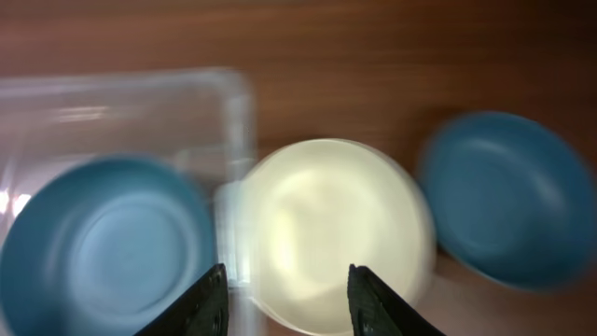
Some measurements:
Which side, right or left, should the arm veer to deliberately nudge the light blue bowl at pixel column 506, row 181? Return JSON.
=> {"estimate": "right"}
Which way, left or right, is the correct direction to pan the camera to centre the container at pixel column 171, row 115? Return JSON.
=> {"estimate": "left"}
